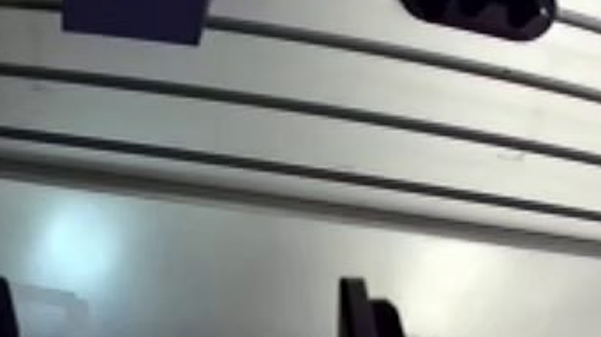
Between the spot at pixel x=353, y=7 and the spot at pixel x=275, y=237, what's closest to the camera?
spot at pixel x=353, y=7
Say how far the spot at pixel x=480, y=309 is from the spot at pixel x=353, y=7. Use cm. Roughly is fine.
28
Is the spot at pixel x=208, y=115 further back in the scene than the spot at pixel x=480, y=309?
No
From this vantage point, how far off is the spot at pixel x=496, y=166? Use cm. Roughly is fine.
47
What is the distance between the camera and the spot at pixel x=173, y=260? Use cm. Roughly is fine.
50
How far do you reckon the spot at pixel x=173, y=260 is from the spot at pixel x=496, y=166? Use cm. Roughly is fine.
25
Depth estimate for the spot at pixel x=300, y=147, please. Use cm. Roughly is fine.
46
